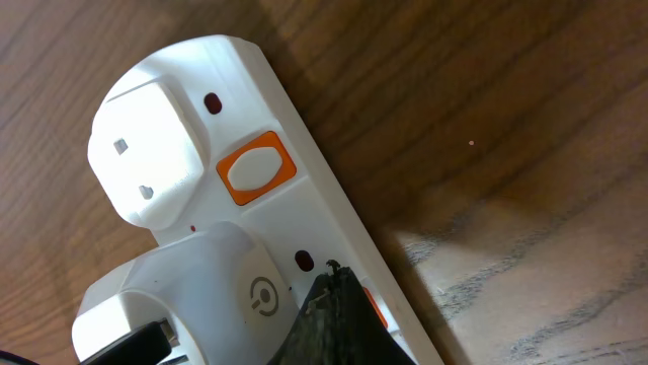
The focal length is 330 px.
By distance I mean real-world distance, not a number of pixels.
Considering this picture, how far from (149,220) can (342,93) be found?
0.260 feet

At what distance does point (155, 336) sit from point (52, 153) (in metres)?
0.157

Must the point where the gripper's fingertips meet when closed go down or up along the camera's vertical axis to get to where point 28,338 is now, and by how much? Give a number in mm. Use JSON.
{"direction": "down", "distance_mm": 76}

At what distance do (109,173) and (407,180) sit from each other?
10.2cm

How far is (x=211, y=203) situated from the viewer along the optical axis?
104 millimetres

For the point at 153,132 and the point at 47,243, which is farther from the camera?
the point at 47,243

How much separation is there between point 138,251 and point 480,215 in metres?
0.157

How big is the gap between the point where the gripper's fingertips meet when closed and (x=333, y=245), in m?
0.016

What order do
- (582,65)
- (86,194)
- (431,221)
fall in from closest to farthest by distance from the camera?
(582,65) → (431,221) → (86,194)

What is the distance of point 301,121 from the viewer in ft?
0.367

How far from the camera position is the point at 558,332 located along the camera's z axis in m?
0.099

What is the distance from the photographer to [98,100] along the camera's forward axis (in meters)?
0.153

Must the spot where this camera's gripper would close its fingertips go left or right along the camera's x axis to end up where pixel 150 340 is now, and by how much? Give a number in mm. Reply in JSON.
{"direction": "left", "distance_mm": 36}

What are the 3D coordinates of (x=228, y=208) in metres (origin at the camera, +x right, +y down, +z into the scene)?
(-0.029, 0.009, 0.103)

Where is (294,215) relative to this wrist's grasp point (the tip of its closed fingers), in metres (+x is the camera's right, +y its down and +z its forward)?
(-0.008, -0.024, 0.004)

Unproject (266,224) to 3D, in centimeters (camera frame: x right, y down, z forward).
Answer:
(-1.6, 1.3, 10.0)

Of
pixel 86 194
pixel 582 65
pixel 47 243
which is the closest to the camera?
pixel 582 65

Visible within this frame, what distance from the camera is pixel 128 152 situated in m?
0.110

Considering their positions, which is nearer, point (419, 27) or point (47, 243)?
point (419, 27)

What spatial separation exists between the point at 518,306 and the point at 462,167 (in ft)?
0.155

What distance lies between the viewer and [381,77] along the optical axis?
0.103 meters

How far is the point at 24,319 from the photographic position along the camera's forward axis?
0.226 meters

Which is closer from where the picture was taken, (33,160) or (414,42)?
(414,42)

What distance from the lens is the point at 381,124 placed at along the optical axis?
0.106 meters

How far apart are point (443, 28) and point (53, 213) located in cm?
21.9

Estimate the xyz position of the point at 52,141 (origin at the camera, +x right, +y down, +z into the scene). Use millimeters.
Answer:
(-142, -21, 172)

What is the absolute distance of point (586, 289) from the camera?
9.4 cm
